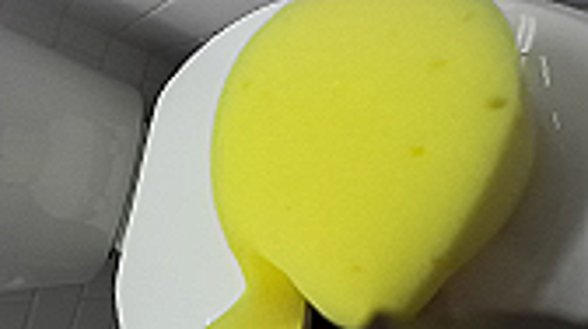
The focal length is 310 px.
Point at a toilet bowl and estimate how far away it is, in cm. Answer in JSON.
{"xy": [71, 110], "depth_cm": 42.6}
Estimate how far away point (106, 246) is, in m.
0.483
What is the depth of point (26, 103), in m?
0.391
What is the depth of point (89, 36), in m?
0.572
